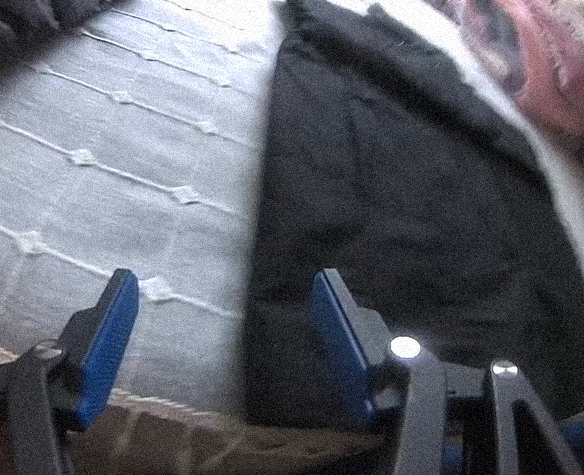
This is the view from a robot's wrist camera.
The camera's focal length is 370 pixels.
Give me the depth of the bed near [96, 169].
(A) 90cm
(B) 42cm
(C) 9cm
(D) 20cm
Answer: D
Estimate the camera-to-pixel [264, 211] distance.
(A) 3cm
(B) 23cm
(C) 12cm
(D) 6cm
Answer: B
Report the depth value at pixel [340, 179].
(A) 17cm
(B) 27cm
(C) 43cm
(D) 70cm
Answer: B
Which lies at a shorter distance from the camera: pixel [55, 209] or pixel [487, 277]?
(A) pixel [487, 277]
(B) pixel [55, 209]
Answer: B
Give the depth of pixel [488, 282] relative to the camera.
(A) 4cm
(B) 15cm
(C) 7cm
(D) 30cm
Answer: D
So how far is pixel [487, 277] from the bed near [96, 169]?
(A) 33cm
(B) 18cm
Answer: A
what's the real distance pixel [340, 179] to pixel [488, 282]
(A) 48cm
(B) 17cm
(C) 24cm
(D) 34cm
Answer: B
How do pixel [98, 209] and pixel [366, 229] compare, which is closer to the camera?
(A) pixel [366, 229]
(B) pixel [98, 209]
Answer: B
